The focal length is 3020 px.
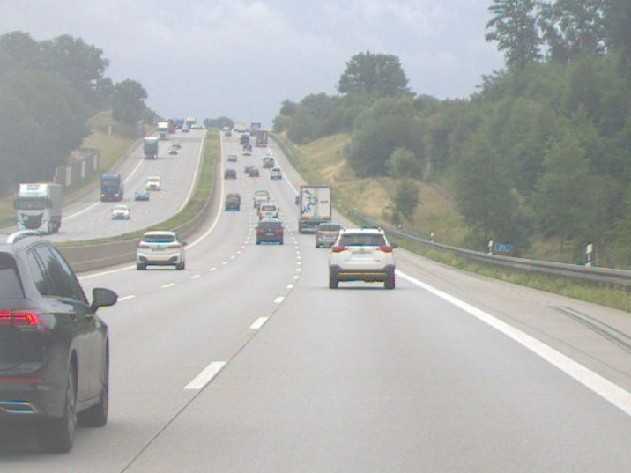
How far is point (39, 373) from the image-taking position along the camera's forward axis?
17286 mm

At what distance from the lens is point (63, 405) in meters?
17.9

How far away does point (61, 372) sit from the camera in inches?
702

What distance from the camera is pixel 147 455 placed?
19703mm

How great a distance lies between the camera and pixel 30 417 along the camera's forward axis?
56.0ft
